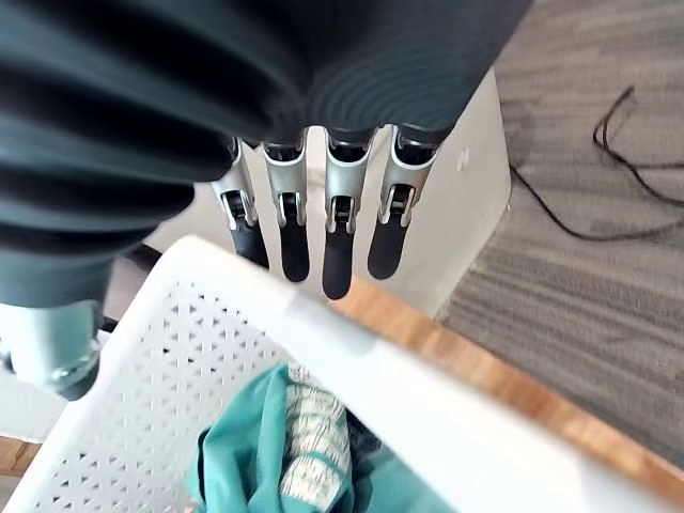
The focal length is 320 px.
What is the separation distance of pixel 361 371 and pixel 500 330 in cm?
59.7

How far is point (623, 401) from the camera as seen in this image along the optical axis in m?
0.434

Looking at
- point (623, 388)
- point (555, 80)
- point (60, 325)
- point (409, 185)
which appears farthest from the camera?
point (555, 80)

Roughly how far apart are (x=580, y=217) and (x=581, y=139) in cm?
18.9

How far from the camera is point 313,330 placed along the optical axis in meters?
0.091

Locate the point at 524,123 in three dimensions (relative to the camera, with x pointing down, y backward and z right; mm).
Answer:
(-343, -766, 455)

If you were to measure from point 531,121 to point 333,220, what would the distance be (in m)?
0.829

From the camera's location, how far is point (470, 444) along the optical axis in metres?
0.066

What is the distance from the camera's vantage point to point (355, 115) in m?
0.064

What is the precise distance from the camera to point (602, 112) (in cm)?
64.6

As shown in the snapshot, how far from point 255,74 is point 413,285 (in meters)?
0.562

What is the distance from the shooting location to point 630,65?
0.647 m

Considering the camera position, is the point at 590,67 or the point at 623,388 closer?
the point at 623,388

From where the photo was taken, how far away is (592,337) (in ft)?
1.620

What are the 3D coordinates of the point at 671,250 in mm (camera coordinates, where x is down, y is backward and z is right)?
(-26, -472, 506)

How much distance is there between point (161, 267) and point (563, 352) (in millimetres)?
588

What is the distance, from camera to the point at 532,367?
0.530m

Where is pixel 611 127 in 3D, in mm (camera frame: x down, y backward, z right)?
(-272, -620, 542)

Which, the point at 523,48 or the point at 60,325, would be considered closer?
the point at 60,325

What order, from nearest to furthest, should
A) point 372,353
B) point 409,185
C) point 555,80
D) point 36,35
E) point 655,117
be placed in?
point 36,35 → point 372,353 → point 409,185 → point 655,117 → point 555,80

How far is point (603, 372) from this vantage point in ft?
1.527

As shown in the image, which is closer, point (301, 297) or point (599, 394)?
point (301, 297)

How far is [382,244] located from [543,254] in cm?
59.0
